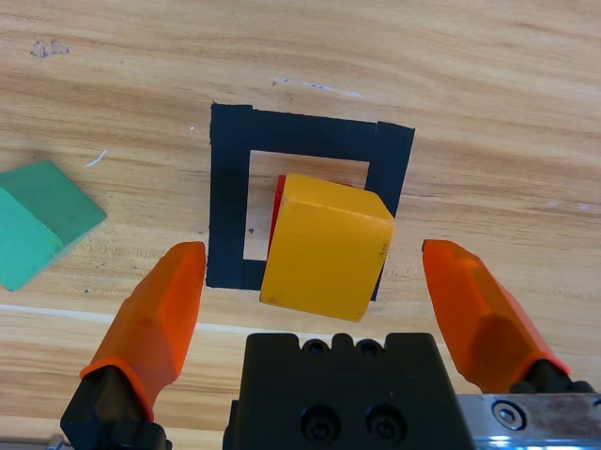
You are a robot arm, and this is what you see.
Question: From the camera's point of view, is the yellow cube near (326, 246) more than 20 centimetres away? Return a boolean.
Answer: false

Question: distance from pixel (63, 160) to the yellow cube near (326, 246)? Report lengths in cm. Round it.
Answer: Roughly 15 centimetres.

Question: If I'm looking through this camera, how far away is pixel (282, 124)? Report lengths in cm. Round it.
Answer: Estimated at 18 centimetres.

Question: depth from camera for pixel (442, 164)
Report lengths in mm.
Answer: About 193 millimetres from the camera.

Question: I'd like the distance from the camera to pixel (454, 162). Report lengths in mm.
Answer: Close to 193 millimetres.

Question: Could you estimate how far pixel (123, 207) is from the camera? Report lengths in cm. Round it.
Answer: Looks like 20 centimetres.

